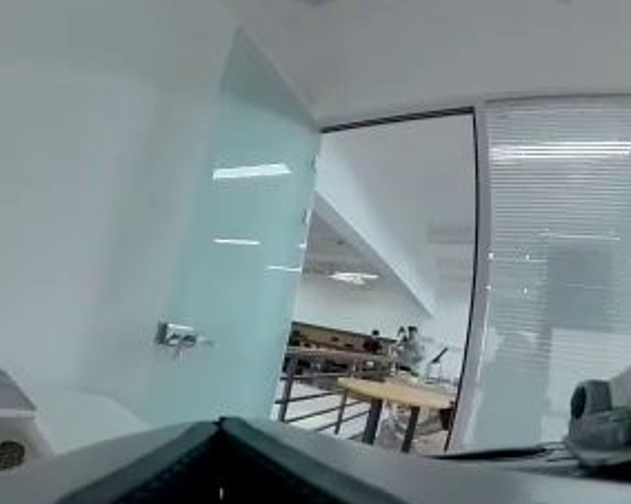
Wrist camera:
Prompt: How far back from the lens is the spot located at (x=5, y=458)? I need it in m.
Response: 0.32 m

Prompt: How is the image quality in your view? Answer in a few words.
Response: Low resolution and a bit blurry

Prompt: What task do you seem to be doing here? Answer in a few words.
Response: Possibly going through a doorway

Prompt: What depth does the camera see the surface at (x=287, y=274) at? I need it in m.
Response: 1.74 m

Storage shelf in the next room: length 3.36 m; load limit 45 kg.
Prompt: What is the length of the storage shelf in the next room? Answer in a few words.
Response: 3.36 m

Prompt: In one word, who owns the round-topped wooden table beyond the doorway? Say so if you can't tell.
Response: Unknown

